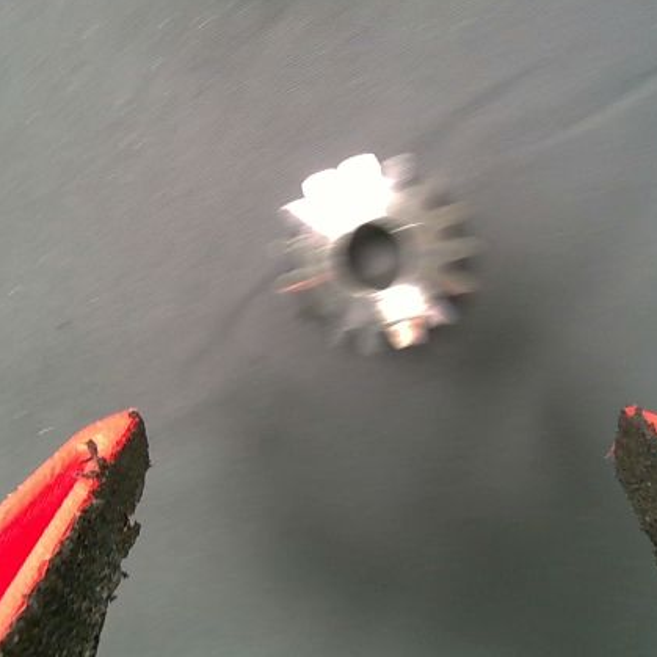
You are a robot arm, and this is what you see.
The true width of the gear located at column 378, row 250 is 2 inches.
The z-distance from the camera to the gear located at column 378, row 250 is 6 inches.
